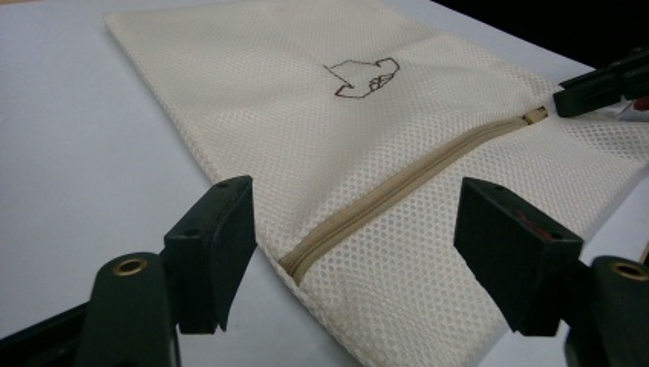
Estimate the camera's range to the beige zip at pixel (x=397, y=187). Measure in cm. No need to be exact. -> 20 cm
